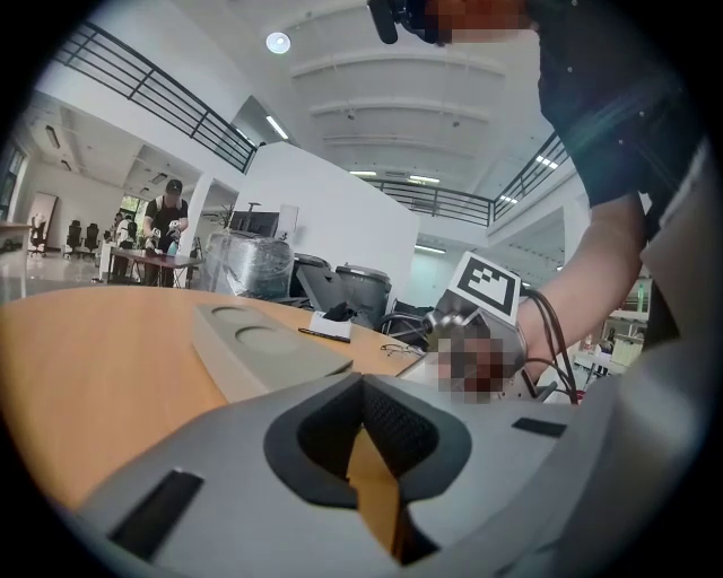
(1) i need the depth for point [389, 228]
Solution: 2.60 m
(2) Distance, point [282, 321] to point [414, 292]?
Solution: 4.79 m
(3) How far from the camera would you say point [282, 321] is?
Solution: 0.49 m
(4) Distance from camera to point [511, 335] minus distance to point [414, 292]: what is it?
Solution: -4.82 m
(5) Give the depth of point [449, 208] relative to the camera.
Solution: 3.91 m
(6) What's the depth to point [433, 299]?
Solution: 4.80 m
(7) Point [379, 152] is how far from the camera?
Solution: 5.26 m
